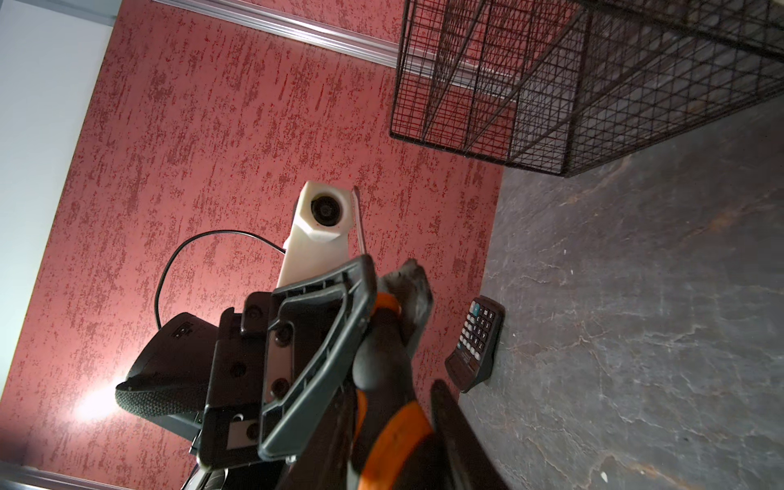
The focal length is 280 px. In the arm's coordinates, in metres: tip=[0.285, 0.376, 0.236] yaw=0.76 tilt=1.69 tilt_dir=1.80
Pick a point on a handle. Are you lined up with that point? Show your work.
Handle: pixel (398, 437)
Spot straight below the gripper: (384, 395)
Error right in the picture ≈ 0.004 m
Error up in the picture ≈ -0.028 m
Picture right, in the arm's axes = (cos(yaw), sin(yaw)) = (cos(0.76), sin(0.76)) = (0.725, 0.689)
Picture up, in the arm's axes = (-sin(yaw), cos(yaw)) = (-0.689, 0.725)
Move = error right × picture right + error up × picture up = 0.004 × (0.725, 0.689) + (-0.028) × (-0.689, 0.725) = (0.022, -0.018) m
New position = tip + move = (0.285, 0.376) + (0.022, -0.018) = (0.307, 0.358) m
Distance to move = √(0.022² + (-0.018)²) = 0.028 m
Lined up (within 0.02 m)? 0.028 ≥ 0.02, so no
